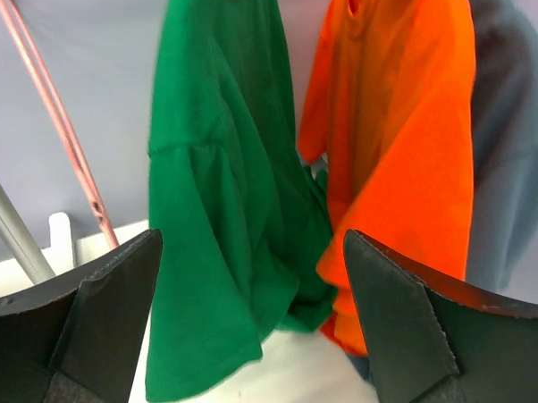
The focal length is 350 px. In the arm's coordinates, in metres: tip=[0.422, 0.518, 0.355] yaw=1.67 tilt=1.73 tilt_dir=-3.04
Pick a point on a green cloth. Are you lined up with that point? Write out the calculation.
Green cloth: pixel (237, 208)
Where the gripper would land if it went straight down: (249, 367)
Offset right in the image ≈ -0.007 m
Offset up in the image ≈ 0.036 m
Image right, in the arm's axes = (cos(yaw), sin(yaw)) = (cos(1.67), sin(1.67)) = (-0.099, 0.995)
Image up, in the arm's axes = (-sin(yaw), cos(yaw)) = (-0.995, -0.099)
Move = offset right × image right + offset up × image up = -0.007 × (-0.099, 0.995) + 0.036 × (-0.995, -0.099) = (-0.035, -0.011) m
Target = tip + move = (0.422, 0.518) + (-0.035, -0.011) = (0.387, 0.507) m
Length of the move = √((-0.035)² + (-0.011)²) = 0.037 m
Lined up (within 0.02 m)? 0.037 ≥ 0.02, so no
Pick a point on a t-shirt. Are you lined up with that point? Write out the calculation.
T-shirt: pixel (360, 101)
Where the gripper would land if it went straight down: (249, 367)
Offset right in the image ≈ 0.103 m
Offset up in the image ≈ 0.211 m
Image right, in the arm's axes = (cos(yaw), sin(yaw)) = (cos(1.67), sin(1.67)) = (-0.099, 0.995)
Image up, in the arm's axes = (-sin(yaw), cos(yaw)) = (-0.995, -0.099)
Move = offset right × image right + offset up × image up = 0.103 × (-0.099, 0.995) + 0.211 × (-0.995, -0.099) = (-0.220, 0.082) m
Target = tip + move = (0.422, 0.518) + (-0.220, 0.082) = (0.202, 0.600) m
Length of the move = √((-0.220)² + 0.082²) = 0.235 m
Lined up (within 0.02 m)? 0.235 ≥ 0.02, so no
